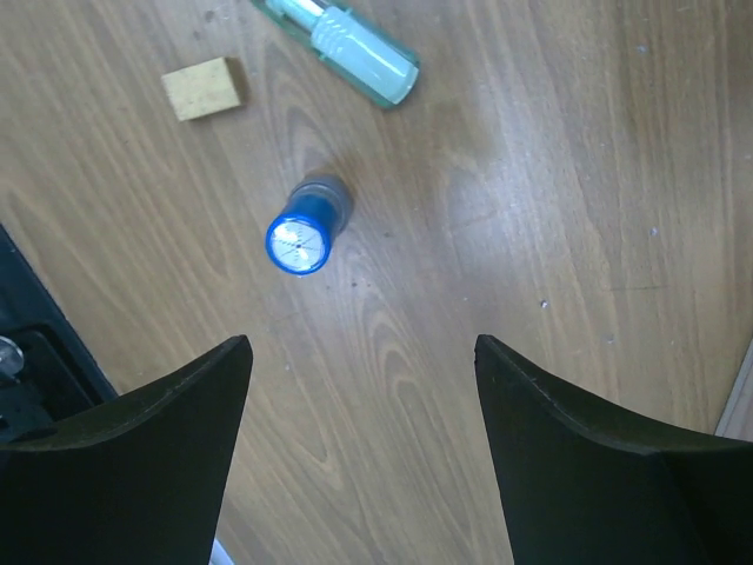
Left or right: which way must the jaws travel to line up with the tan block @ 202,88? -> left
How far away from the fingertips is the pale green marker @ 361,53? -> about 13.4 cm
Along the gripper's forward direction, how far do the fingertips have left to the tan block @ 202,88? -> about 12.9 cm
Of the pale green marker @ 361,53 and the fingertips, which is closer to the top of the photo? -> the pale green marker @ 361,53
